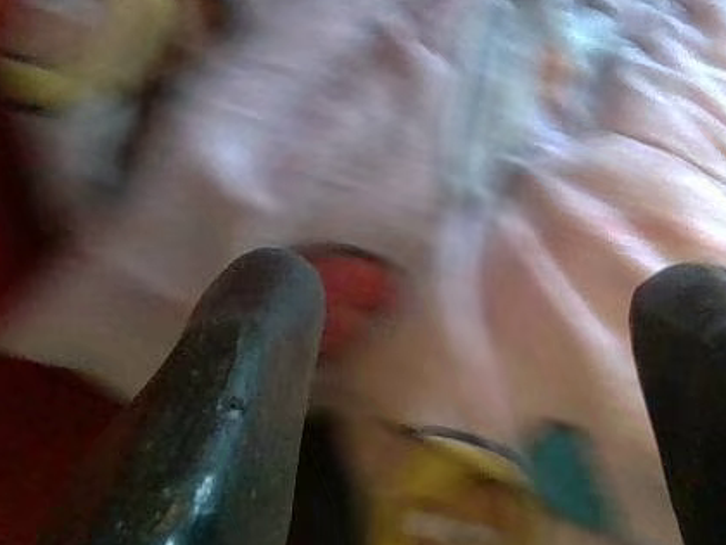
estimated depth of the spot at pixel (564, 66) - 31.4 cm.
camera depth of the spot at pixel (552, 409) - 26.8 cm.
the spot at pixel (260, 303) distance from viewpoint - 8.5 cm.
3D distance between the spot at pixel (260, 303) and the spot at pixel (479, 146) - 21.4 cm.
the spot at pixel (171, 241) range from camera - 25.0 cm.
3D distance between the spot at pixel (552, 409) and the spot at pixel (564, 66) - 15.7 cm.
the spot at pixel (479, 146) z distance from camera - 28.3 cm.
